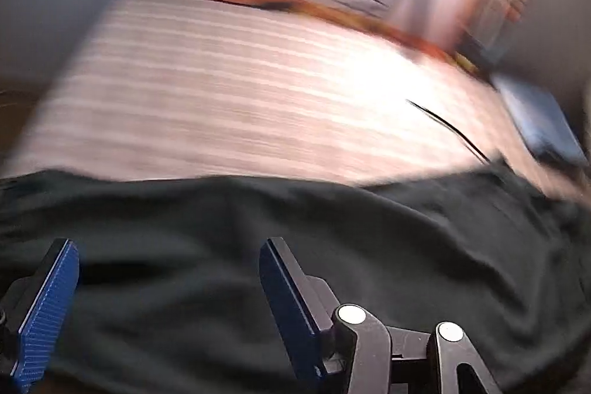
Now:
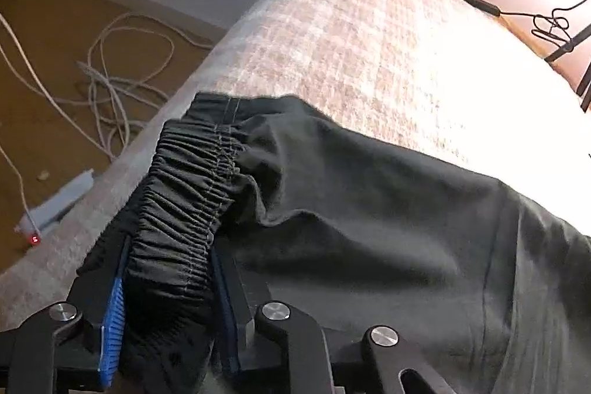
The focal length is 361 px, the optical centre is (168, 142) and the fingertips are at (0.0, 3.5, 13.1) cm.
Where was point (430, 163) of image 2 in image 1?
[154, 185]
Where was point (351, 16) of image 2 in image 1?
[146, 58]
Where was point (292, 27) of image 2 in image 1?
[96, 83]
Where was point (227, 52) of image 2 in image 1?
[44, 121]
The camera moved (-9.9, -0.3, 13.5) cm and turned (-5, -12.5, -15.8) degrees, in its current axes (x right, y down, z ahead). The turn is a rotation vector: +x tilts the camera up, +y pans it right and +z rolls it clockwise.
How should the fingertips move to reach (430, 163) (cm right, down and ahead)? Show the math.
In image 1: (154, 185)
Lens distortion: too large to triangulate
Estimated depth ≈ 15.0 cm
Right of the camera ≈ 13.6 cm
Down from the camera ≈ 1.1 cm
Offset = (right, down, depth) - fingertips = (13.6, 1.1, 15.0) - (0.0, 3.5, 13.1) = (13.6, -2.4, 1.9) cm
Is that point where the fingertips would close? no
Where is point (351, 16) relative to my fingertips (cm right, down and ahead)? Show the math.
In image 1: (146, 58)
Lens distortion: too large to triangulate
Estimated depth ≈ 26.7 cm
Right of the camera ≈ 15.7 cm
Down from the camera ≈ -10.8 cm
Offset = (right, down, depth) - fingertips = (15.7, -10.8, 26.7) - (0.0, 3.5, 13.1) = (15.7, -14.3, 13.6) cm
Is that point where the fingertips would close? no
